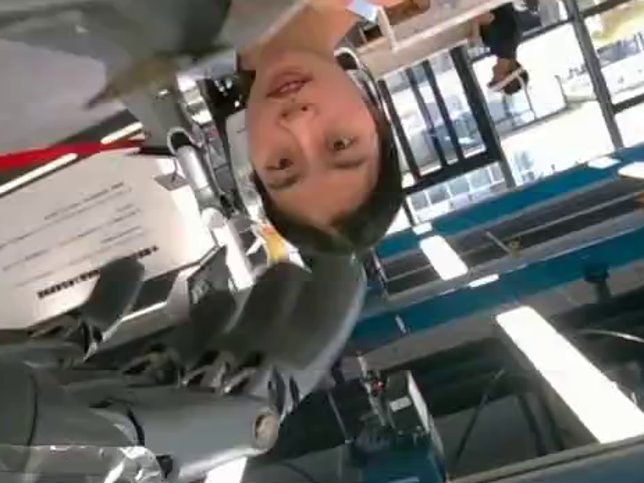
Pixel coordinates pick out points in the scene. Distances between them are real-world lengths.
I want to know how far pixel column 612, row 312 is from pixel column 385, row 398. around 163.5 cm
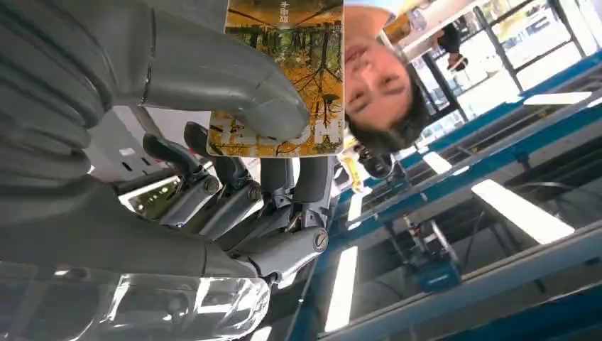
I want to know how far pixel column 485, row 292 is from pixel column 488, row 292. around 1.8 cm
